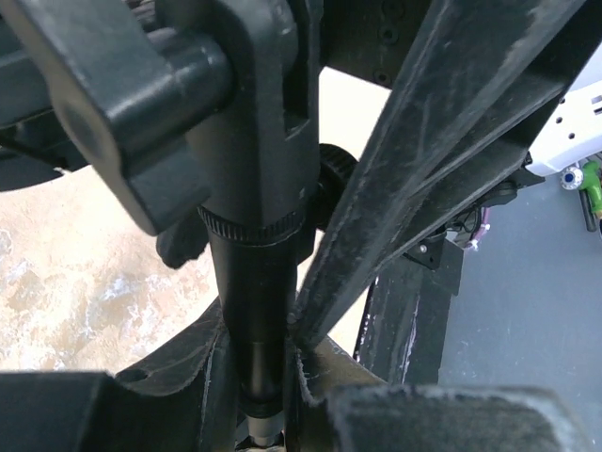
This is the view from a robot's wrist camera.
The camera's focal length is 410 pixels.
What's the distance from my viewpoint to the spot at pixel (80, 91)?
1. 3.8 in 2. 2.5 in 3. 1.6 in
3

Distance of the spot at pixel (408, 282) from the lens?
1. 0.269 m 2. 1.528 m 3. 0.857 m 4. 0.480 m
4

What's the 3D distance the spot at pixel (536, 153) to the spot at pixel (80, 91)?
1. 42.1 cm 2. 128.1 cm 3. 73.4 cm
1

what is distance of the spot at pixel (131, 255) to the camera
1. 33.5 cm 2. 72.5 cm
1

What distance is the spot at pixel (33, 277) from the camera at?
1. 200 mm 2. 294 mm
2

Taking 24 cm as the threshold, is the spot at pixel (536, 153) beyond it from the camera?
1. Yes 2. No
1

